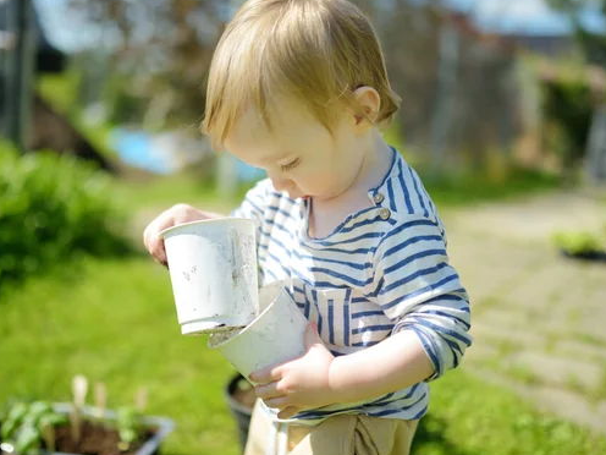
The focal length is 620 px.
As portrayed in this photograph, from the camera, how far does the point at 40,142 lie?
329 inches

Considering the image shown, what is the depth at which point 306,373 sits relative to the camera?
1192 millimetres

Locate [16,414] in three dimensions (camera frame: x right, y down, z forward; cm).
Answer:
(-93, 60, 198)

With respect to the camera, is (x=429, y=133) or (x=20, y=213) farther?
(x=429, y=133)

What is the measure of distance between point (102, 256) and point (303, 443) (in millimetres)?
3640

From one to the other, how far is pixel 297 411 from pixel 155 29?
857 cm

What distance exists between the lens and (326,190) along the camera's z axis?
4.39ft

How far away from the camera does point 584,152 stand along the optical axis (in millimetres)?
13479

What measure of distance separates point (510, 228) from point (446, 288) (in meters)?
6.11

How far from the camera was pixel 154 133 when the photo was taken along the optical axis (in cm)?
978

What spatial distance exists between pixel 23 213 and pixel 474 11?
8.52 meters

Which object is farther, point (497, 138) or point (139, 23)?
point (497, 138)

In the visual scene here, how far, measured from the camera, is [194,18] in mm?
8672

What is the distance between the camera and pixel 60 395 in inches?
102

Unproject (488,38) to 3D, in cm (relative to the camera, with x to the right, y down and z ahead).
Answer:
(319, -326, 1079)

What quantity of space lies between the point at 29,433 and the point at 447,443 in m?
1.43

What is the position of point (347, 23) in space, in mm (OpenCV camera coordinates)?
(89, -405, 1236)

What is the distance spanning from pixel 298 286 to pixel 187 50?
7.96 metres

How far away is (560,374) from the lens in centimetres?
295

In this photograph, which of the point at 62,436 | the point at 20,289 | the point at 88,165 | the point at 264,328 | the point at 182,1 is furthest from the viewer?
the point at 182,1

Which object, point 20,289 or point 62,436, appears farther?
point 20,289

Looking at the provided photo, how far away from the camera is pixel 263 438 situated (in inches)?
59.8

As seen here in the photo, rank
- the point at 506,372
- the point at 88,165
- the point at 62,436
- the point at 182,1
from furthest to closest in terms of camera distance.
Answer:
the point at 182,1
the point at 88,165
the point at 506,372
the point at 62,436
